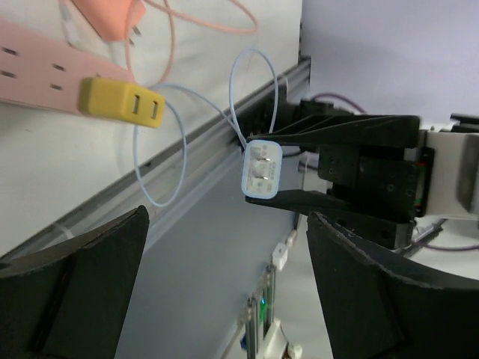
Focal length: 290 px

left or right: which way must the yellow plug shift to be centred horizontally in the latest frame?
right
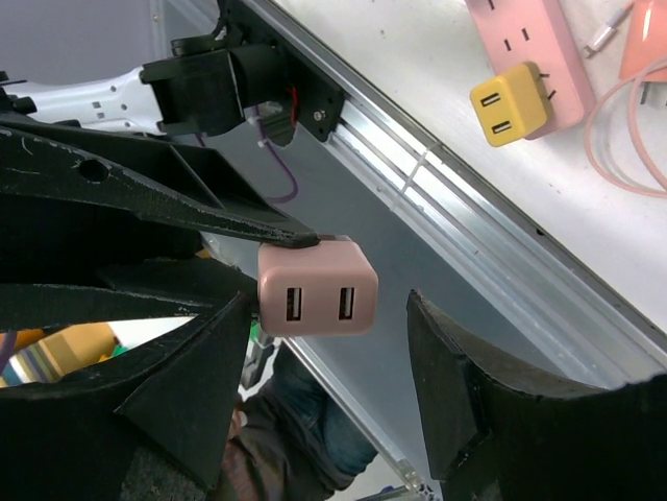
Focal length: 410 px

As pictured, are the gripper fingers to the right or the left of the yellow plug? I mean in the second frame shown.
left
